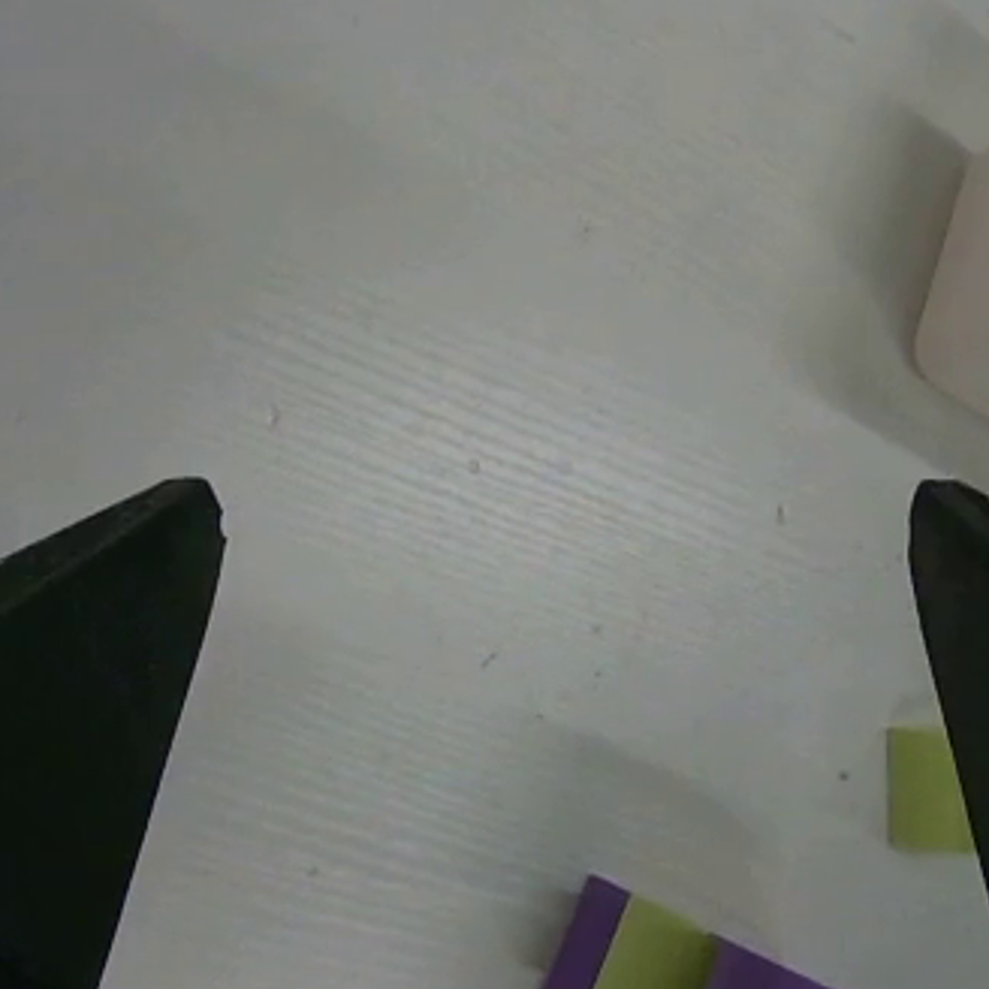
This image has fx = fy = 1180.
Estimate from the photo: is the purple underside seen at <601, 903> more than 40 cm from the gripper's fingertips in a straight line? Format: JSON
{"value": false}

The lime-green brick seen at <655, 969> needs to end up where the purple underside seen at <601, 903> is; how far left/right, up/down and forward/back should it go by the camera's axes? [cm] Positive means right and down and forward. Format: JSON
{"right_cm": -1.2, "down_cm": -0.4, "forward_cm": 2.3}

